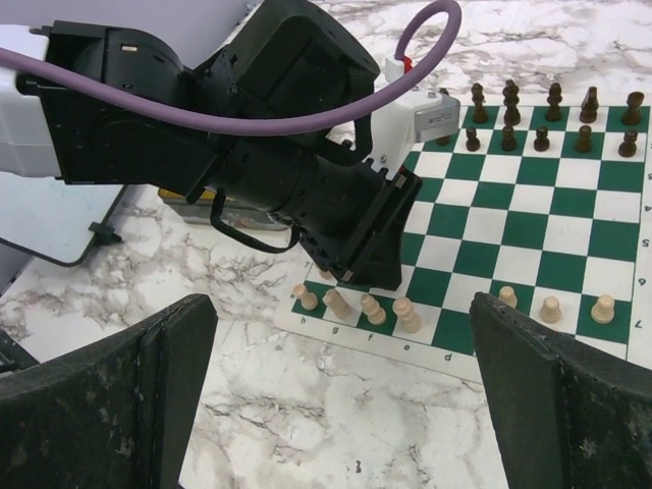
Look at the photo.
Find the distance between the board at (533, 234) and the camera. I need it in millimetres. 398 millimetres
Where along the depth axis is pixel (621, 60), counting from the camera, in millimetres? 469 millimetres
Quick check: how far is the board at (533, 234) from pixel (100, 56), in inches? 14.1 inches
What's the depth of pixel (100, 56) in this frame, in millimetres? 227 millimetres
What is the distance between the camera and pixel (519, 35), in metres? 0.551 metres
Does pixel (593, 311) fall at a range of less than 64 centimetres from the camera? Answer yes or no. yes
